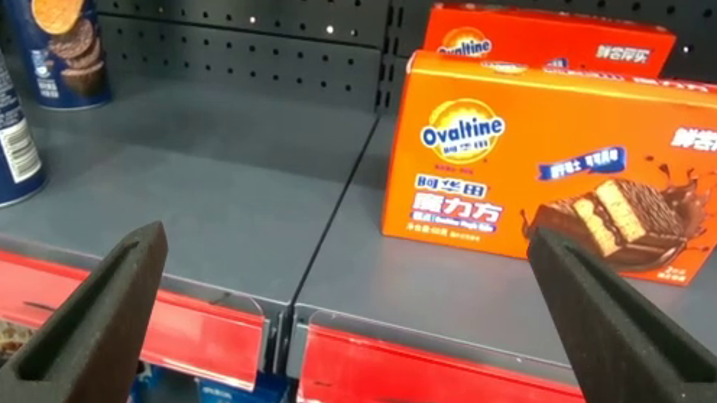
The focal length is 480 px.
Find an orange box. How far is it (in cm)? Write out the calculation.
Pixel: (539, 38)
Endpoints: (429, 26), (670, 53)
Apparent size = √((670 − 429)² + (53 − 26)²) = 243 px
Actual size ≈ 17.2 cm
Depth = focal length × actual size ÷ apparent size = 480 × 17.2 ÷ 243 = 34.0 cm
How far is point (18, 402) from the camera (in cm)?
6.9
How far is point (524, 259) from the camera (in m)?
0.281
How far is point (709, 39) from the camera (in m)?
0.363
